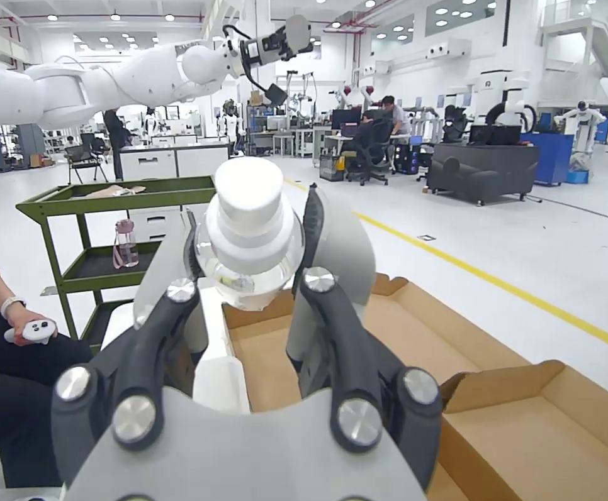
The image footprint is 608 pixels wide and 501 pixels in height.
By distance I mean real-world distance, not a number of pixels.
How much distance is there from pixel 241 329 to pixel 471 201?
3.774 meters

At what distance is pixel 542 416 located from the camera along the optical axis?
1.462 feet

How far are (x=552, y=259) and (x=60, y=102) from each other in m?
2.939

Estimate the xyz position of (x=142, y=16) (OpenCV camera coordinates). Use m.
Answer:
(-3.605, -5.273, 5.641)

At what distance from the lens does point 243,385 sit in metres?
0.404

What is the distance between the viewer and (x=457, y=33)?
18.522ft

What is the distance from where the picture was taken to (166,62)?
0.529 meters

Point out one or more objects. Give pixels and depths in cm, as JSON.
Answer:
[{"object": "open box", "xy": [496, 459], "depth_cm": 35.9}]

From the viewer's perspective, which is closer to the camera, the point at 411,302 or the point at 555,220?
the point at 411,302

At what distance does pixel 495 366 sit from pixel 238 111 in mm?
6163

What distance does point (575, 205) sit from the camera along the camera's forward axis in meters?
3.549

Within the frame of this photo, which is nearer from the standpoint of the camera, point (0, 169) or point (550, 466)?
point (550, 466)

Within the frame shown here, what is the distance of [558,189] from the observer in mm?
4234

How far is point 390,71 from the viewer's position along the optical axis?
6.662m

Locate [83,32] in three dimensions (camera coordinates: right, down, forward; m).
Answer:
(-4.910, -4.856, 5.424)

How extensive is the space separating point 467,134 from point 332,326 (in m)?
4.722

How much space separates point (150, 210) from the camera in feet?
6.132

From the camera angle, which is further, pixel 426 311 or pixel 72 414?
pixel 426 311
